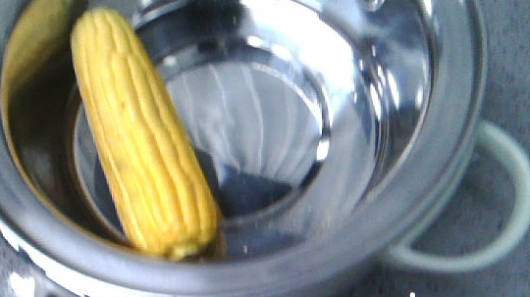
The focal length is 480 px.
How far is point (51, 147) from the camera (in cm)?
27.3
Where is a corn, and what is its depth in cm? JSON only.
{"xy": [167, 208], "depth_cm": 23.3}
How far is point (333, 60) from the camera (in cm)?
29.9
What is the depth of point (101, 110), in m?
0.254
